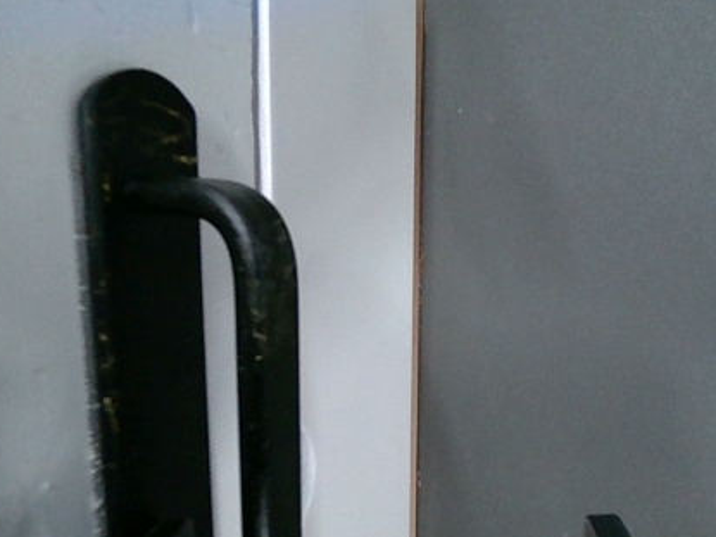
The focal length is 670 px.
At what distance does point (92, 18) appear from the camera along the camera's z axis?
5.23 inches

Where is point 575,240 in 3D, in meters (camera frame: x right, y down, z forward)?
(0.086, -0.011, 0.258)

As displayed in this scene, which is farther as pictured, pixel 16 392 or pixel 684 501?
pixel 684 501

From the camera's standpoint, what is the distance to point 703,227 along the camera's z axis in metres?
0.235

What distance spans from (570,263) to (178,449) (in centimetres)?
17.0

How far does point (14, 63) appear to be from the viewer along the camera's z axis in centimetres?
11.9

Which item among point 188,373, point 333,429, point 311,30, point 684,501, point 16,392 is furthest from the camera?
point 684,501

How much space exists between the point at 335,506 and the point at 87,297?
13.1cm

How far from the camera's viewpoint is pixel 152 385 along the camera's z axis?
0.470ft

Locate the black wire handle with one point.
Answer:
[264, 404]

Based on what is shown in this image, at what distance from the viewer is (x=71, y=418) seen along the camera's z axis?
0.131 meters

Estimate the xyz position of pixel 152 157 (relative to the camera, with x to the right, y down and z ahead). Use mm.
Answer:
(-41, -22, 143)

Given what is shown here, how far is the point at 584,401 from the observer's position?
10.29 inches

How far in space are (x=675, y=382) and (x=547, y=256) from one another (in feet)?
0.229

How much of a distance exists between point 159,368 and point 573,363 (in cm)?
17.5

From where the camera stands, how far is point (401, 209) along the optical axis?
0.874 ft

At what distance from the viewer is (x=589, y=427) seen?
26.1 cm
